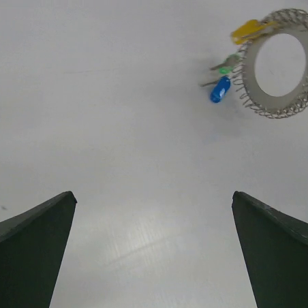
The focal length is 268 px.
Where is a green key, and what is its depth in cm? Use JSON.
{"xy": [228, 66], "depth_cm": 46.8}
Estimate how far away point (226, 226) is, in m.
0.399
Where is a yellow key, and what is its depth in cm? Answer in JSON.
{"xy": [247, 29], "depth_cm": 39.0}
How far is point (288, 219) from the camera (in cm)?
10.1
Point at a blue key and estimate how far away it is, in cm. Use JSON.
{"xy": [220, 88], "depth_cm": 44.7}
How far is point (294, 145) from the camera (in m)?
0.498
